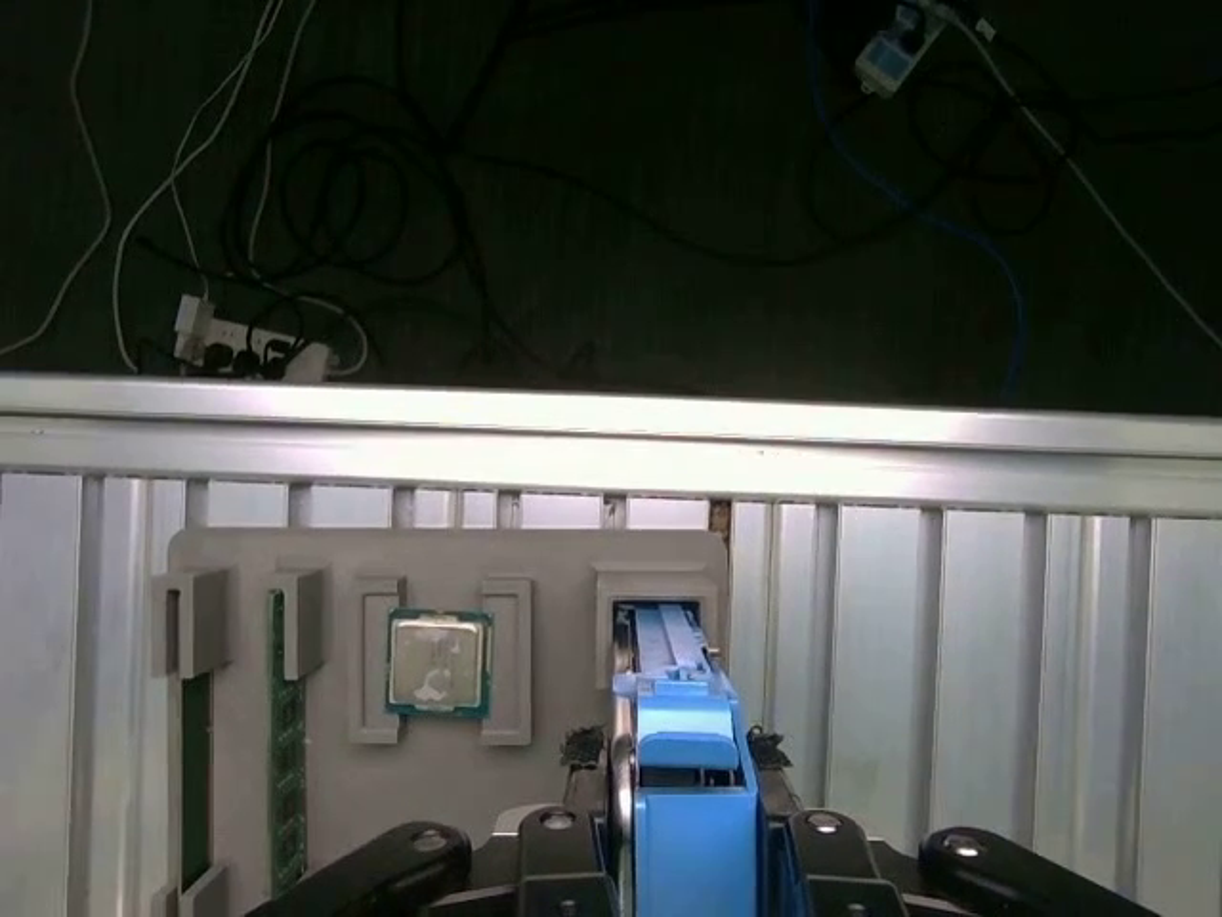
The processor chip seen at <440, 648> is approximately 3.5 centimeters in width.
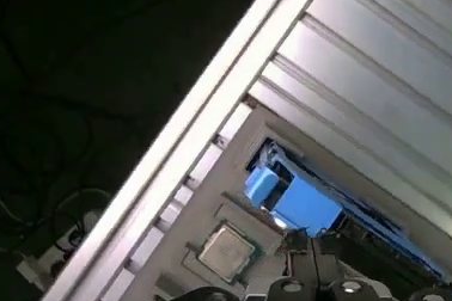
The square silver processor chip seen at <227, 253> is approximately 3.5 centimeters in width.
